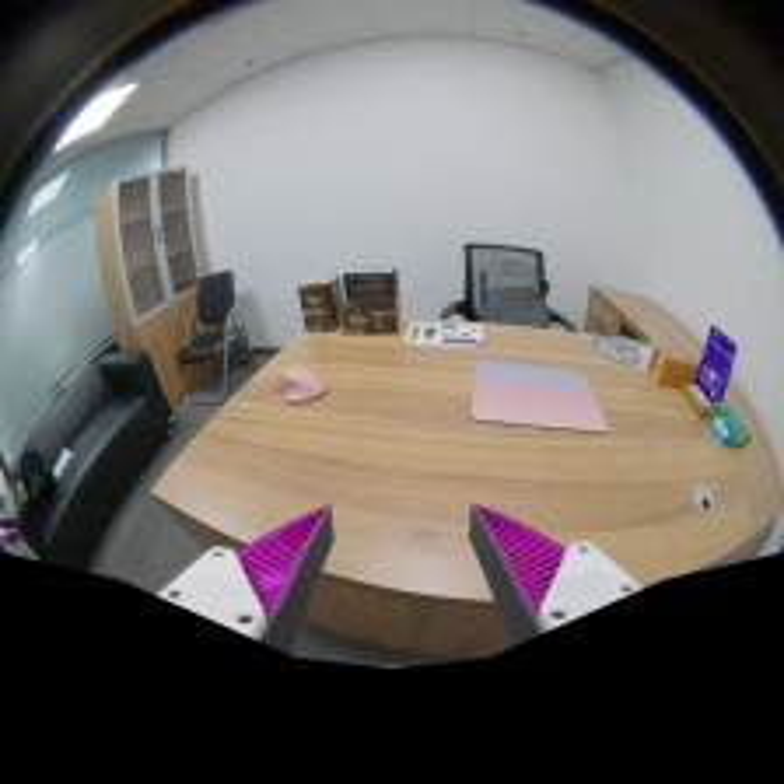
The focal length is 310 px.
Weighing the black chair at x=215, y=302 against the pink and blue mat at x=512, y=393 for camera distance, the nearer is the pink and blue mat.
